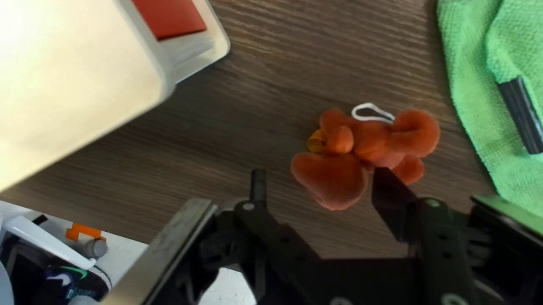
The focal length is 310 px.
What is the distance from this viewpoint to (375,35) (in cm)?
17.8

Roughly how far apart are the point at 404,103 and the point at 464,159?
0.057m

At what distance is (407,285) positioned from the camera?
0.269 ft

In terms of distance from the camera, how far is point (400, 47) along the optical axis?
0.588 feet

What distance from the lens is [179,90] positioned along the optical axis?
0.671ft

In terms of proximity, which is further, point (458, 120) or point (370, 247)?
point (370, 247)

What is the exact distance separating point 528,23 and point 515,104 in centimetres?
4.2

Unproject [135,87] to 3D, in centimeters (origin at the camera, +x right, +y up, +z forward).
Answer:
(-4.0, 2.0, 9.2)

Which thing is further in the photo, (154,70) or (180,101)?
(180,101)

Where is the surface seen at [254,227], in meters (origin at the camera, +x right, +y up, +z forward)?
(-0.006, -0.024, 0.102)

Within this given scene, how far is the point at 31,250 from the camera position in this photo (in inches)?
43.98

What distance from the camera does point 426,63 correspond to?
0.182m

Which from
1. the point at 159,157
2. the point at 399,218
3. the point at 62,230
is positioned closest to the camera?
the point at 399,218

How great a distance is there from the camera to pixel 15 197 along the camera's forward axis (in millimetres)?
255

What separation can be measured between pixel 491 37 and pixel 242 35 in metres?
0.134

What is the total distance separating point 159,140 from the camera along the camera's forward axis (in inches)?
8.69

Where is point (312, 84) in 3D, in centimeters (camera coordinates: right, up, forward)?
(2.5, 4.3, 19.3)

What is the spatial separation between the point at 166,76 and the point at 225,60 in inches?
4.21

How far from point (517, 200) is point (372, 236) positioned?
95 mm

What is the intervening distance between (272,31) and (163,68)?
10.8cm

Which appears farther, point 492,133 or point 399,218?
point 492,133

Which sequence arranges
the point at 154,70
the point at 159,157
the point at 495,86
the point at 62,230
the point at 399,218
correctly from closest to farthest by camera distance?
the point at 154,70
the point at 399,218
the point at 495,86
the point at 159,157
the point at 62,230

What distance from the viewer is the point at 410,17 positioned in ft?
0.566
